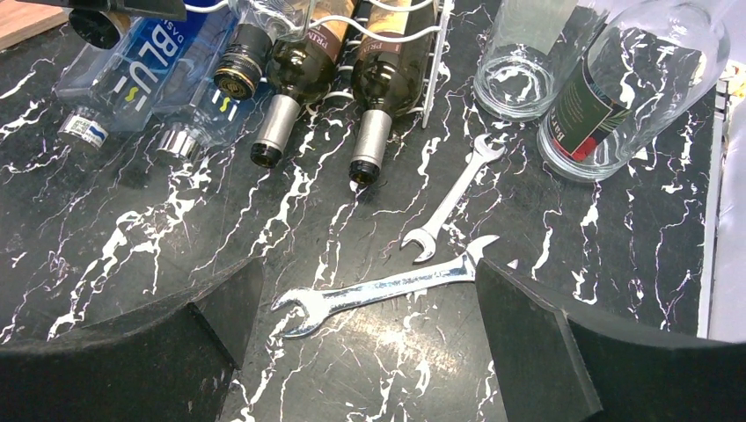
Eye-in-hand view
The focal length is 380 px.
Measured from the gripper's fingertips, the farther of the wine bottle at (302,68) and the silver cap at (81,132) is the silver cap.
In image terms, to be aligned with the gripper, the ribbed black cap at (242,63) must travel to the right.
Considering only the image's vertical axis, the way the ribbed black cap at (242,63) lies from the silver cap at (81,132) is up.
